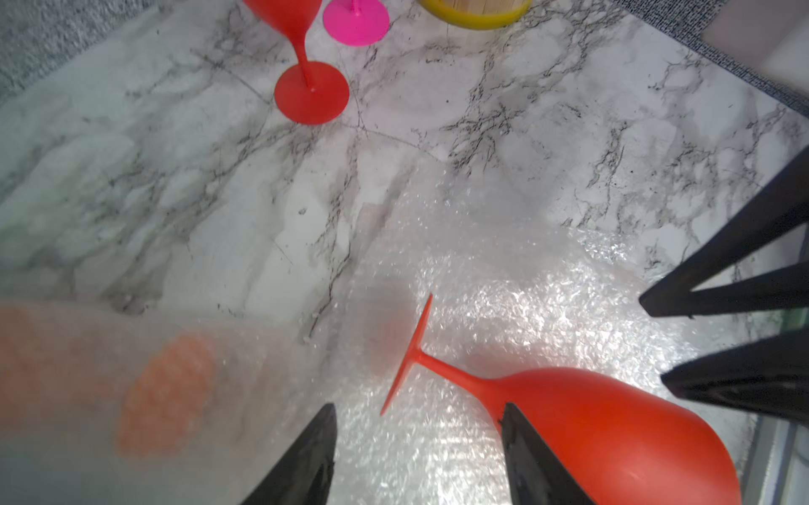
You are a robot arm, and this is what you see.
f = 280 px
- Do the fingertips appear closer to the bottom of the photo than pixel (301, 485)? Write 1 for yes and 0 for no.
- 0.
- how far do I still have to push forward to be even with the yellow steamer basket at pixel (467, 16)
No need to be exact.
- Estimated 0.33 metres.
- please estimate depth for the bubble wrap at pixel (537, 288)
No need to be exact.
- About 0.25 metres.
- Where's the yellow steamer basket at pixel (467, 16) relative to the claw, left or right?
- Right.
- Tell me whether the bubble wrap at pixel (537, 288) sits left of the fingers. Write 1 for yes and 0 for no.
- 0
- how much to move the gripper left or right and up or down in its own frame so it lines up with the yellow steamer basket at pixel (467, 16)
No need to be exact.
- You'd move 0.06 metres right and 0.17 metres up.
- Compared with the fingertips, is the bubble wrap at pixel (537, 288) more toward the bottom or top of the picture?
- The bubble wrap at pixel (537, 288) is closer to the top edge than the fingertips.
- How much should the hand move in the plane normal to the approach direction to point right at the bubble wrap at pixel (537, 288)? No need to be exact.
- Move 0.11 metres right and 0.05 metres down.
